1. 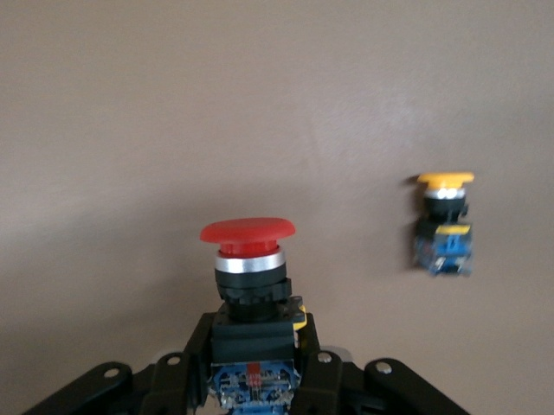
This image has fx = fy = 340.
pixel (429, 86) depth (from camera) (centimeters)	27
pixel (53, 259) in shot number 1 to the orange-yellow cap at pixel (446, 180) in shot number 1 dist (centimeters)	32
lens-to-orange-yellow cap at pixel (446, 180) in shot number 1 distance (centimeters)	25
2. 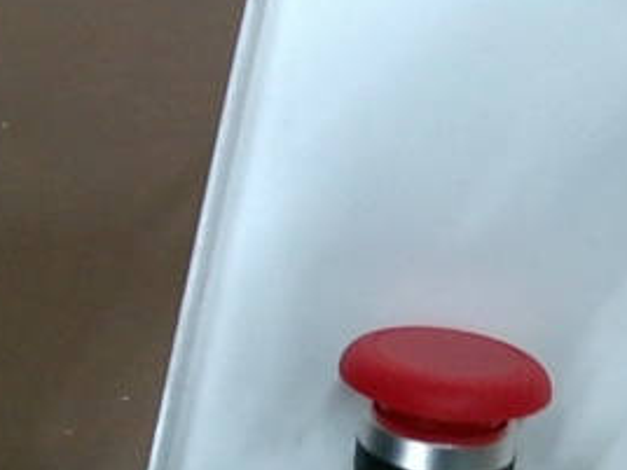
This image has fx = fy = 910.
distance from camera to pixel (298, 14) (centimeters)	18
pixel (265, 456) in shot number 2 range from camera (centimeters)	19
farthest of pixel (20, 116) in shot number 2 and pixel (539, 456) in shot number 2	pixel (20, 116) in shot number 2
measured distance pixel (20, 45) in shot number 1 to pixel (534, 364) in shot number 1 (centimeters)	50
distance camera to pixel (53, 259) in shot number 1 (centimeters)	28
